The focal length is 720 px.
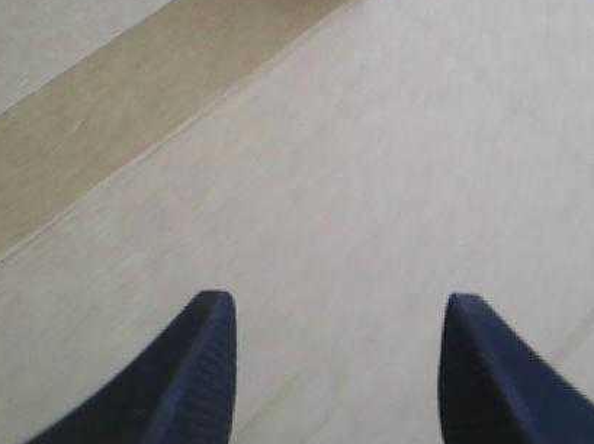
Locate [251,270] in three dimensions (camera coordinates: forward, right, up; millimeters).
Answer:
(322, -20, -21)

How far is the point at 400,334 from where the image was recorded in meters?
0.294

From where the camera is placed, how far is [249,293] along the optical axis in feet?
1.040

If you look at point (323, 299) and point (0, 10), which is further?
point (0, 10)

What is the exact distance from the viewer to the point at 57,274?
336 mm

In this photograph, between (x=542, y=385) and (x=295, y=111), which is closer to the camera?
(x=542, y=385)

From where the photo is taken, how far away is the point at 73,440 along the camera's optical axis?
0.257ft

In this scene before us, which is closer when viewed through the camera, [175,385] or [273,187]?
[175,385]

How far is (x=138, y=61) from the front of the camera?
1.282 feet

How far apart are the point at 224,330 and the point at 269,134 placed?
0.251m

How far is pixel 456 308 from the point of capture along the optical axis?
11.2cm

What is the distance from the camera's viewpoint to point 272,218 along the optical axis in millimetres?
333

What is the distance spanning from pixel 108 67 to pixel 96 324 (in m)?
0.147

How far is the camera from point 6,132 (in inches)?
14.91

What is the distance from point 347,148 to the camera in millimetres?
343

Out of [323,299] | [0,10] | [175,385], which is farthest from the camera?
[0,10]

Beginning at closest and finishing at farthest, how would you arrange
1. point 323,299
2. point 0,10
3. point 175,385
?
1. point 175,385
2. point 323,299
3. point 0,10

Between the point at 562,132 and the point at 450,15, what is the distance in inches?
3.63

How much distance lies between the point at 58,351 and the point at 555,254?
216mm

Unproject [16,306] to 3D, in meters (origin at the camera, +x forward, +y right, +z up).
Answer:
(0.331, -0.124, -0.037)

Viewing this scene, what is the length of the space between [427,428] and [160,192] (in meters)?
0.163

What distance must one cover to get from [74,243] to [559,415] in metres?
0.291

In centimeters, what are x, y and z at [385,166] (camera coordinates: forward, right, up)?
(33.5, 4.2, 2.6)
